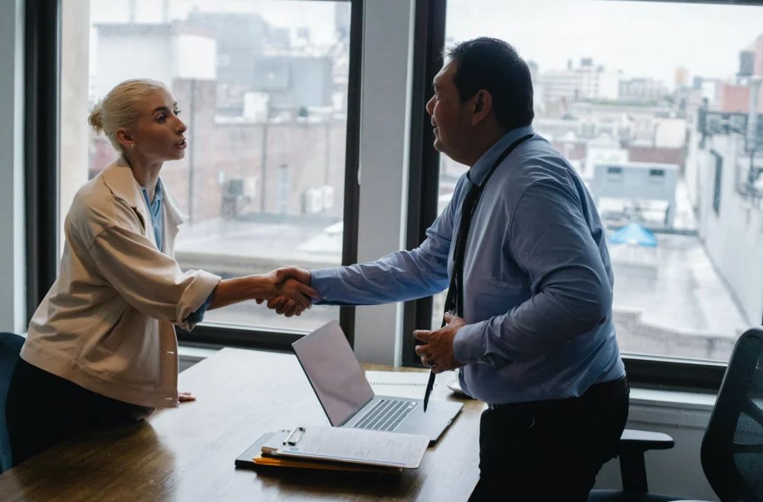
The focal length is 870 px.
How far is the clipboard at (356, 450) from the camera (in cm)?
186.2
